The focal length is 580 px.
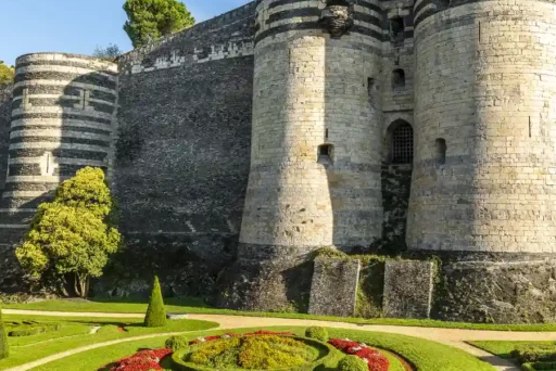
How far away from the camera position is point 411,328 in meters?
20.5

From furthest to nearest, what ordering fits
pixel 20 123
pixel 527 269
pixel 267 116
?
pixel 20 123 → pixel 267 116 → pixel 527 269

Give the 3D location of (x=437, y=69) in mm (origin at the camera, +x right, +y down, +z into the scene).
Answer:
(6438, -4685, 22798)

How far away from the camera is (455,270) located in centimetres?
2131

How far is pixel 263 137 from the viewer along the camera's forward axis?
87.7 ft

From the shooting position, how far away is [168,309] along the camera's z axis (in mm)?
25869

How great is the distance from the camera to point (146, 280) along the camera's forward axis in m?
31.4

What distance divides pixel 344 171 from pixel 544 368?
42.0 ft

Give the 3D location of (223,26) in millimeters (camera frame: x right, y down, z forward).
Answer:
(-3058, -9023, 32508)

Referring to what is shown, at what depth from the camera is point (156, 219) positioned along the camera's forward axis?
108ft

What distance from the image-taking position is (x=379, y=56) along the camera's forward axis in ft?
89.2

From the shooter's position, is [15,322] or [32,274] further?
[32,274]

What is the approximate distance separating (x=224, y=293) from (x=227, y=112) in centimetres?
1061

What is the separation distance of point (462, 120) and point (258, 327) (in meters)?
10.9

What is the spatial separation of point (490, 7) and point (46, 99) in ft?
80.1

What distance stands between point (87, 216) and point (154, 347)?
1342 cm

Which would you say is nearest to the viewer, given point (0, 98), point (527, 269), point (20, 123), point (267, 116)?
point (527, 269)

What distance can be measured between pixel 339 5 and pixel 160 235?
15881 millimetres

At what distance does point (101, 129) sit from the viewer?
34712 millimetres

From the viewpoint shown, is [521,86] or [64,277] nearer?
[521,86]

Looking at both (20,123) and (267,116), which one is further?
(20,123)

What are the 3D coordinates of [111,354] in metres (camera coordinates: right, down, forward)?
(-4.85, 4.92, 17.24)

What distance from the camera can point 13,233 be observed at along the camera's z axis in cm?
3196
